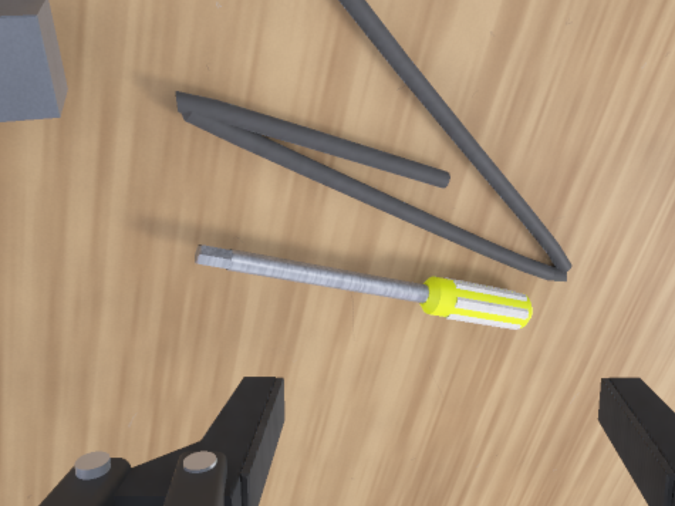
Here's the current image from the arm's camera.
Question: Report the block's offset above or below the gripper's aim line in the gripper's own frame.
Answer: Up: 0.064 m.

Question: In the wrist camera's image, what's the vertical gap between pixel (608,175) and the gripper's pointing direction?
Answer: Up: 0.022 m.

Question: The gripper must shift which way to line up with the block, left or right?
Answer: Left.

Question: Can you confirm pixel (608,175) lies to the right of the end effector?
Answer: Yes.

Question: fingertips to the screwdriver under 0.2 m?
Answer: Yes.

